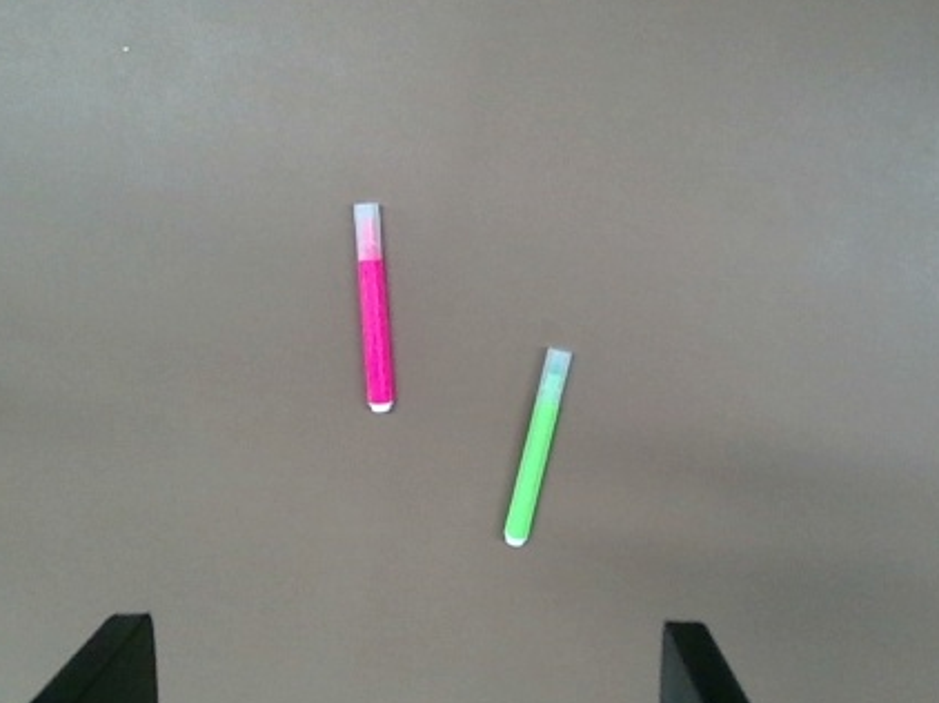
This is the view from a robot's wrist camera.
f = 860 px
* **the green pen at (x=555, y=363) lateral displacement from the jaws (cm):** 6.6 to the right
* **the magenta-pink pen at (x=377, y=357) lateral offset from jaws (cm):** 4.7 to the left
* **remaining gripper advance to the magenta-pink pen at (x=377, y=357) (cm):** 38.5
